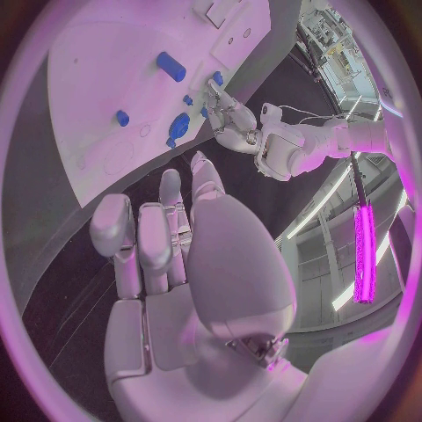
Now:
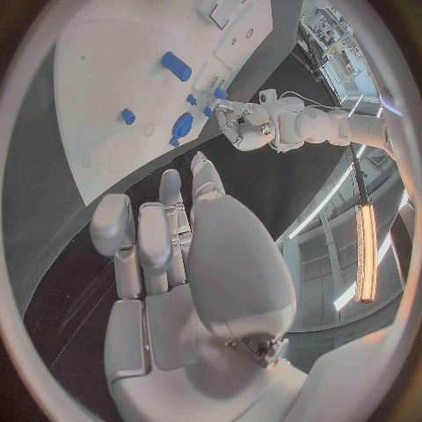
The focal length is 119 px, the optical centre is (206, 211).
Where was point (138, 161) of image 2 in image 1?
[134, 162]
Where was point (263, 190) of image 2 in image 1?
[261, 190]
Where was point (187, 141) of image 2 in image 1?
[184, 142]
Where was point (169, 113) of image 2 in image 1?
[165, 114]
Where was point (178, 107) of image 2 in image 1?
[174, 108]
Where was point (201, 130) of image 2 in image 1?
[199, 131]
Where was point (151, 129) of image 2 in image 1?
[147, 130]
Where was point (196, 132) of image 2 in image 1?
[193, 132]
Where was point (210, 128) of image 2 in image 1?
[207, 129]
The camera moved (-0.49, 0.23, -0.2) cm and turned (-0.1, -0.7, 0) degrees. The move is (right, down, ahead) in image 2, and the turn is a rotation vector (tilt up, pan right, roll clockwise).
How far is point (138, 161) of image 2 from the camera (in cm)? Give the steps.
In image 1: (134, 162)
Lens distortion: too large to triangulate
Depth by eye ≈ 22.4 cm
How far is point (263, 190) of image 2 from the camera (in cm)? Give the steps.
In image 1: (261, 190)
Lens distortion: small
With the camera's turn undone = (261, 190) rotated by (0.1, 0.7, 0) degrees = (263, 190)
Parallax in x = 263 − 263 = 0 px, too small to triangulate
Depth by eye ≈ 109.3 cm
